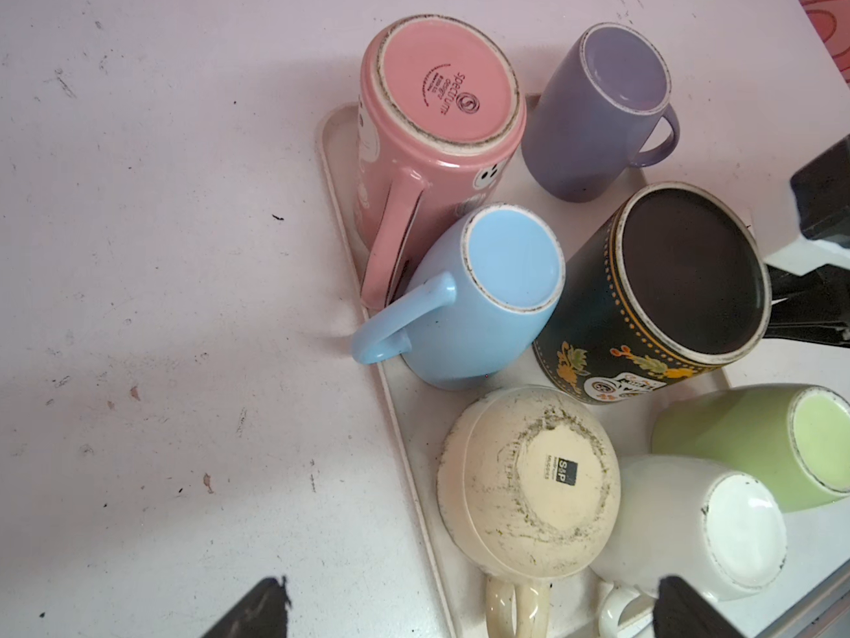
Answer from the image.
If the image were flipped top to bottom before planning, on which side, right or left, would the black mug at (663,307) appear?
[a] left [b] right
[b] right
To widen the gap between the pink mug at (443,115) and the black mug at (663,307) by moving only the pink mug at (443,115), should it be shoved right or left in the image?
[a] right [b] left
[b] left
Which is horizontally closer to the right edge of the image, the blue mug at (473,309) or the white mug at (702,528)?
[a] the white mug [b] the blue mug
[a] the white mug
In the camera's image, would moving the lavender mug at (603,107) straight to the left head it toward the blue mug at (473,309)?
[a] yes [b] no
[a] yes
Pushing the lavender mug at (603,107) from its right side in the image, would it travel toward the edge or the middle of the photo?
[a] the edge [b] the middle
[b] the middle
